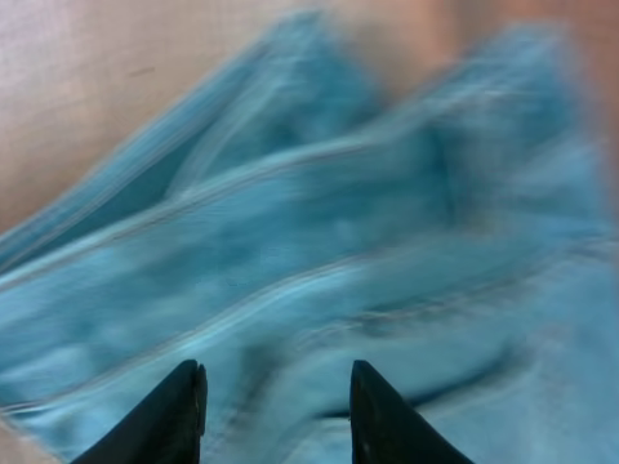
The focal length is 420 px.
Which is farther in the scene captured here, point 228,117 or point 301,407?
point 301,407

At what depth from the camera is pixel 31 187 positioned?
0.459 ft

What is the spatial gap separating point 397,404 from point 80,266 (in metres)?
0.13

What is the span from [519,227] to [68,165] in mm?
187

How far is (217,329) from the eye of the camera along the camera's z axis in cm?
16.9

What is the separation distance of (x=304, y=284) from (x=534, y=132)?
11.7cm

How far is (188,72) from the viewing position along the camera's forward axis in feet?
0.47

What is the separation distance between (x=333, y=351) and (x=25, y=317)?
4.90 inches

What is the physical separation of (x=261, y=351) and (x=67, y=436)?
8.7cm

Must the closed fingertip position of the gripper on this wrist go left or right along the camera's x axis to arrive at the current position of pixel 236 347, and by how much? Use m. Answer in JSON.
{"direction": "left", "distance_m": 0.023}

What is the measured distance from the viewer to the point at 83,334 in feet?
0.51

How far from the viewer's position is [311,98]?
6.16 inches

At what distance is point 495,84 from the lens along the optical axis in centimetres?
17.4

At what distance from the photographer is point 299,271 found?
0.565 feet

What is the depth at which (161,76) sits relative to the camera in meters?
0.14

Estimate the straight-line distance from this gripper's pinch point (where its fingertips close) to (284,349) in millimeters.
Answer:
86

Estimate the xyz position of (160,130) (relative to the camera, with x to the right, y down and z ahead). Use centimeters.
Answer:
(-5.3, -3.6, 14.6)

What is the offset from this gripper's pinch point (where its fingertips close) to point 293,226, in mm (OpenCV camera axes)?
(1, -36, 72)

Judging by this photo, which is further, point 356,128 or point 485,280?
point 485,280

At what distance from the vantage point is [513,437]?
0.740 ft

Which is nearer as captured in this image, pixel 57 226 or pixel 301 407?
pixel 57 226

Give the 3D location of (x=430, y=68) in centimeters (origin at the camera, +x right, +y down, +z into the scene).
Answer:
(4.6, -6.3, 16.5)

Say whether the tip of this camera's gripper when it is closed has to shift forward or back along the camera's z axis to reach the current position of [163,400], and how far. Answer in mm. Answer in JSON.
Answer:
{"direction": "back", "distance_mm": 24}

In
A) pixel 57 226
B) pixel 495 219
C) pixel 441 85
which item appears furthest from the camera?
pixel 495 219

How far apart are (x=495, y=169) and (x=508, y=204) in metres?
0.02

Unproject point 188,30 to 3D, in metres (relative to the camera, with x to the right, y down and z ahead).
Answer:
(-0.041, -0.069, 0.140)

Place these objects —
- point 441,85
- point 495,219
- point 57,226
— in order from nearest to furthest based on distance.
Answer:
point 57,226, point 441,85, point 495,219
